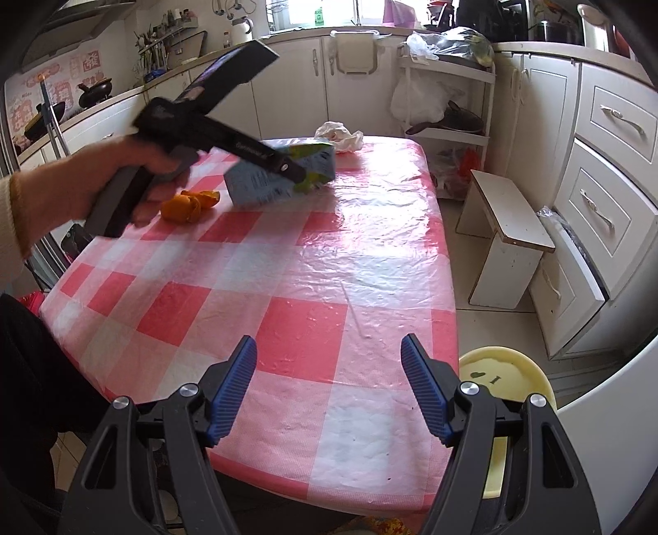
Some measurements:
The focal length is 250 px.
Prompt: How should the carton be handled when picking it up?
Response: Grip it gently across its sides and lift it slowly, so it doesn't get crushed or spill anything left inside.

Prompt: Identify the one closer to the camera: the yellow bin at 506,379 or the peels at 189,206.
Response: The peels

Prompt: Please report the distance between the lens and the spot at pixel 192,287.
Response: 0.19 m

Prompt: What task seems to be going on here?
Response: Someone appears to be using hand-held grippers to clear items off a kitchen table.

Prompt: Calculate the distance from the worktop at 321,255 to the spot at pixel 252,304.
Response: 0.07 m

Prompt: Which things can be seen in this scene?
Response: There is a checked tablecloth on a table, a carton, orange peels, crumpled plastic, a yellow bin, a stool, a shelf rack, white cabinets and black grippers.

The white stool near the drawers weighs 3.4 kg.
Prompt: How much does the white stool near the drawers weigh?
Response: 3.4 kg

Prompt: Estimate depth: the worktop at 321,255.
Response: 0.20 m

